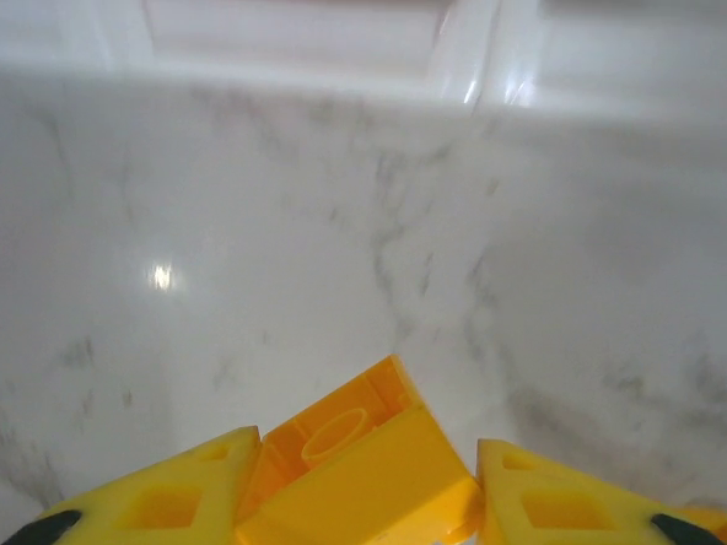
<question>how far between the yellow brick at column 343, row 465 and the point at column 705, row 471
A. 39.7 cm B. 15.3 cm C. 24.7 cm D. 9.5 cm</question>
<answer>B</answer>
<question>Distance of the point at column 657, row 314 from the lens?
A. 16.5 cm B. 10.1 cm</question>
<answer>A</answer>
<question>what is distance of the point at column 636, row 345 to the camera
A. 8.2 cm B. 16.4 cm</question>
<answer>B</answer>
